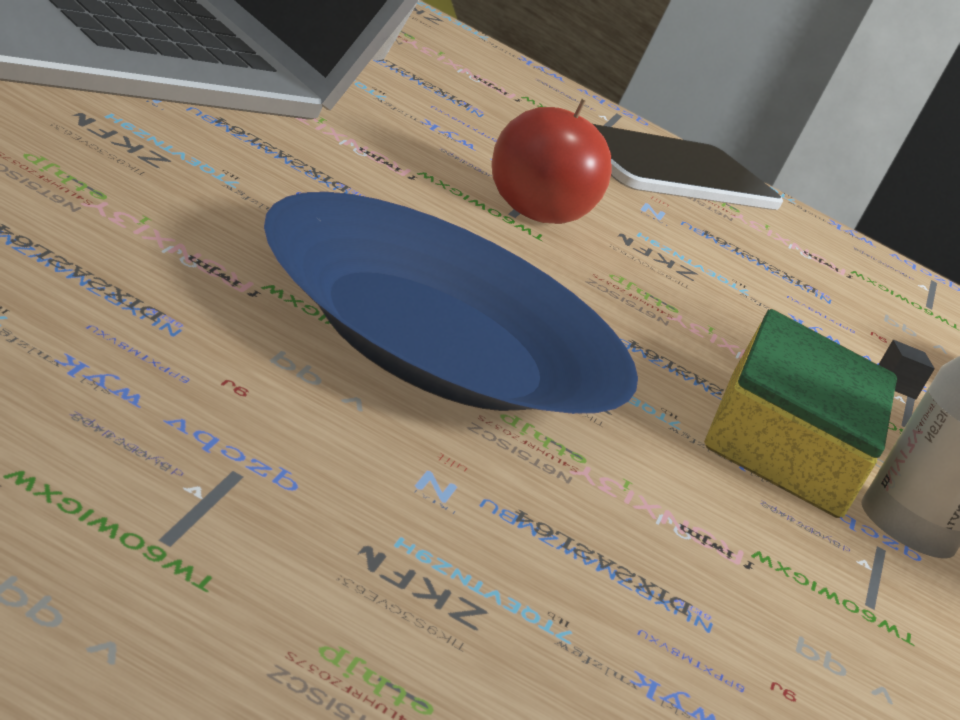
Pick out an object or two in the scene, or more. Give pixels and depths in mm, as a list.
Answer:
- plate (448, 307): 891 mm
- phone (683, 169): 1231 mm

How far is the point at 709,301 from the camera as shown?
1.065m

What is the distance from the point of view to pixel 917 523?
88.8 centimetres

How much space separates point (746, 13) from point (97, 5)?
259.0 cm

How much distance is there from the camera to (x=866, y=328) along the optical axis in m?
1.142

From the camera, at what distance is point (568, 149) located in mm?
1022

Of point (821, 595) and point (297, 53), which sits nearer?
point (821, 595)

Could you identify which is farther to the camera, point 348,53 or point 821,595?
point 348,53

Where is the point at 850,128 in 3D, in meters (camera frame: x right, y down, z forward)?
(0.419, -0.262, 2.339)

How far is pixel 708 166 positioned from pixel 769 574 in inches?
19.64

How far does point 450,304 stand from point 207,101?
17.9cm

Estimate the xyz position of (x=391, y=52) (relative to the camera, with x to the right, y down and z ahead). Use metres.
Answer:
(-0.052, -0.180, 1.209)

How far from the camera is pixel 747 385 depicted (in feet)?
2.871

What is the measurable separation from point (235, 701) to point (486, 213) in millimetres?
490

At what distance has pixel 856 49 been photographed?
2.311m

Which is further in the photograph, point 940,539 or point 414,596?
point 940,539

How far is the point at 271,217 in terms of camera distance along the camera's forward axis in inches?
33.15

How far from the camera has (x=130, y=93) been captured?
954 mm
